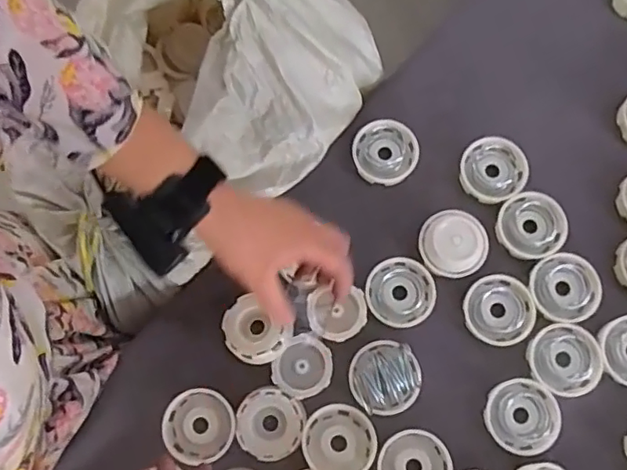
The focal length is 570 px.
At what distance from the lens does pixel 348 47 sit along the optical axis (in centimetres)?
58.7

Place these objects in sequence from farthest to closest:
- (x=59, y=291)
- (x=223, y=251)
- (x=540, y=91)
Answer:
(x=540, y=91) > (x=59, y=291) > (x=223, y=251)

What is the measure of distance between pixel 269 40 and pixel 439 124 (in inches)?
8.16

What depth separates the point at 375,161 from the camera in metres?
0.596

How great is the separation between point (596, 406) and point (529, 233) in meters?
0.175

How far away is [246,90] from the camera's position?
0.560 metres

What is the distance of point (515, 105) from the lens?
628 millimetres

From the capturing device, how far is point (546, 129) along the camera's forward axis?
620 mm

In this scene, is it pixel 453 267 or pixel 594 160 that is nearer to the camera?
pixel 453 267

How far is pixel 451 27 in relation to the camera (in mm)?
636

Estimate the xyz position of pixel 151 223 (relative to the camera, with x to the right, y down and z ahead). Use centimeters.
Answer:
(-12.2, -0.9, 43.0)

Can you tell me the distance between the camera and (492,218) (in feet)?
1.900

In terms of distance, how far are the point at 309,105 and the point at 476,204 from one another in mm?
199

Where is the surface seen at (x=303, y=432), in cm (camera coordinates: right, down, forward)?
(-0.9, 18.2, 52.4)

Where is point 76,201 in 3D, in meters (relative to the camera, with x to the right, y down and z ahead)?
(-0.240, -0.034, 0.581)

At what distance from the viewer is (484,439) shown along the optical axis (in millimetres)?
529

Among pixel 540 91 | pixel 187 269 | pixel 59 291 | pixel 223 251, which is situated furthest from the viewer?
pixel 540 91

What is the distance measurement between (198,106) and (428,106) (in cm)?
25.0

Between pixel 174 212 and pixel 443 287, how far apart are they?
0.930ft

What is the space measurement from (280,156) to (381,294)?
0.564ft

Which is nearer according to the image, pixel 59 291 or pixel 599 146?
pixel 59 291

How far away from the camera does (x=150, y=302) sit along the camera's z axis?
0.585 meters

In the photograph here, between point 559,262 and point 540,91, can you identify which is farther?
point 540,91
